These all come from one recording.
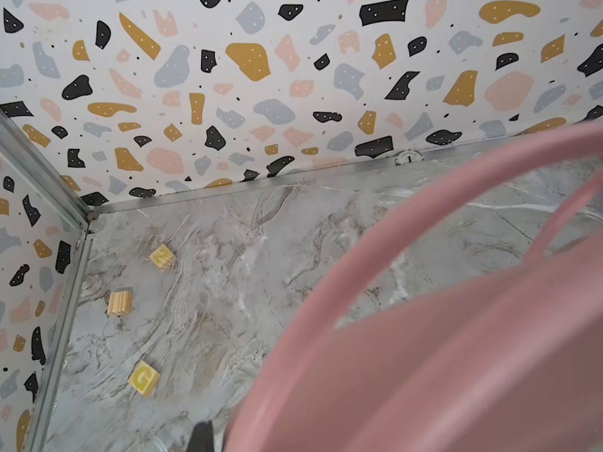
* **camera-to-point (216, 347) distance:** 43.4 cm.
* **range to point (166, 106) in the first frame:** 47.7 cm.
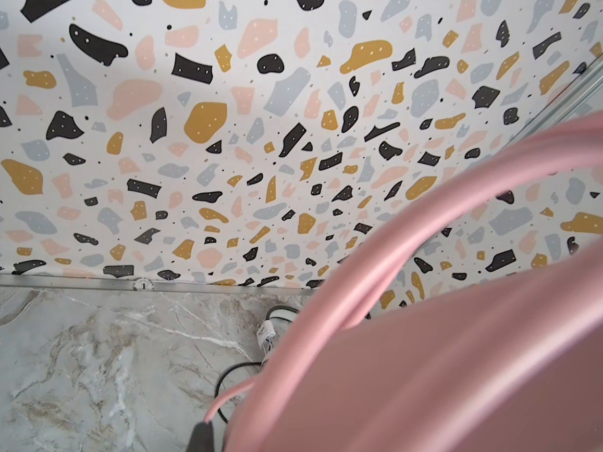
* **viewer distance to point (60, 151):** 40.9 cm.
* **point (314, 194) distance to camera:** 68.9 cm.
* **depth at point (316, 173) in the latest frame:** 65.2 cm.
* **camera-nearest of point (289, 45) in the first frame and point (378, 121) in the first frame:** Point (289, 45) in the first frame.
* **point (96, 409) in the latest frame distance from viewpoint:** 44.3 cm.
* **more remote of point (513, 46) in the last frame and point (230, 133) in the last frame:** Point (513, 46) in the last frame.
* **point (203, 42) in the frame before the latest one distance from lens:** 42.1 cm.
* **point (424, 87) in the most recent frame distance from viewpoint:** 61.5 cm.
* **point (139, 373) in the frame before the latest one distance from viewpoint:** 40.6 cm.
